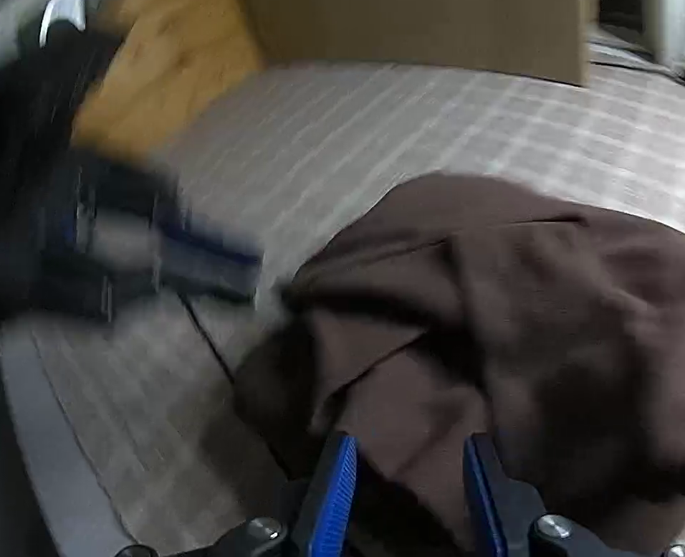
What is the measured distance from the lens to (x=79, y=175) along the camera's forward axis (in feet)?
0.519

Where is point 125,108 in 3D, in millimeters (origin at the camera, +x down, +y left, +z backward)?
(-280, 356, -616)

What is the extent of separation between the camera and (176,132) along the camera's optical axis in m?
0.702

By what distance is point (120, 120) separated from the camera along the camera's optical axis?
61.9cm

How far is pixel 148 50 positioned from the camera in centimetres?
59.9

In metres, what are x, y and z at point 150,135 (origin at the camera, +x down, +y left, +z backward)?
(-0.244, 0.327, -0.668)

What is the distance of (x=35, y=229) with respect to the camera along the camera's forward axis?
0.473 feet

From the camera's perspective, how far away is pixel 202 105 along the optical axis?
711 millimetres

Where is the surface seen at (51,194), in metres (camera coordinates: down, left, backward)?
(-0.037, 0.119, -0.149)

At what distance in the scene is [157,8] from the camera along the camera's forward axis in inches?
22.82

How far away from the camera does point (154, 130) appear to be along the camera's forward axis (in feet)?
2.192

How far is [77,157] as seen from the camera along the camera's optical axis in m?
0.156
